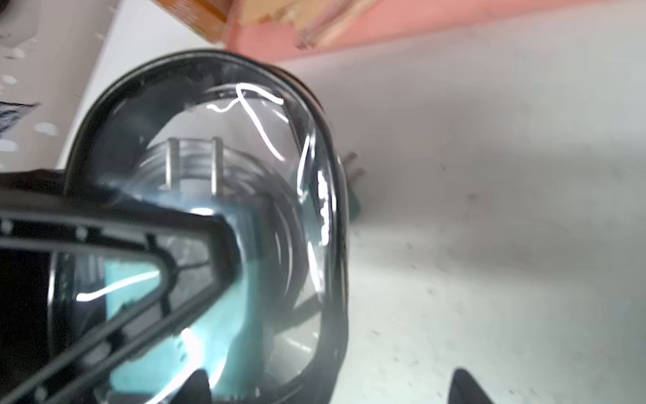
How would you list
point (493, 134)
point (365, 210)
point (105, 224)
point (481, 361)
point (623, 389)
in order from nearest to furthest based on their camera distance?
1. point (105, 224)
2. point (623, 389)
3. point (481, 361)
4. point (493, 134)
5. point (365, 210)

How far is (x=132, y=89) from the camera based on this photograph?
0.11 m

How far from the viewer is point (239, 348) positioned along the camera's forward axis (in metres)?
0.11

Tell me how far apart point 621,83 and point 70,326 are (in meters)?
0.23

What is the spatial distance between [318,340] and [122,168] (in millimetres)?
68

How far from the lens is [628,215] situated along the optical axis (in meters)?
0.17

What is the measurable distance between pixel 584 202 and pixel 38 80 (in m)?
0.69

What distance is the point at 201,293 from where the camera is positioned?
0.10 meters

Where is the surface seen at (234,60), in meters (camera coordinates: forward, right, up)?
(0.107, -0.023, 0.035)

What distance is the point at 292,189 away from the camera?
4.45 inches

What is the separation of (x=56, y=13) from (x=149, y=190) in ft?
2.17

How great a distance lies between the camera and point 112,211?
104mm

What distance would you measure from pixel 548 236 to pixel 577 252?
1.3 centimetres

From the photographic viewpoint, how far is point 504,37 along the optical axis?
0.23 metres

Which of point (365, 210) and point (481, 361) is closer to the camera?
point (481, 361)

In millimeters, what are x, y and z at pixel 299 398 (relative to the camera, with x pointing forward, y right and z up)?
(111, -6, -45)

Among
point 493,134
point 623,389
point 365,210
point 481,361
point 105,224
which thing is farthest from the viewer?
point 365,210

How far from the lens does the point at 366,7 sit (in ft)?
0.96

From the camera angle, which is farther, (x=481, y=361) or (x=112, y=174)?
(x=481, y=361)

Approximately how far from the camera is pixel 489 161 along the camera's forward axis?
21.5cm

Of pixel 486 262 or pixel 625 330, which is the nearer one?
pixel 625 330

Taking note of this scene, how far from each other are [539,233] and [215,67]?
0.16 meters

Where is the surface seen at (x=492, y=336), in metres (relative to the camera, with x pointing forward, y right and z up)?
(0.196, 0.077, -0.055)
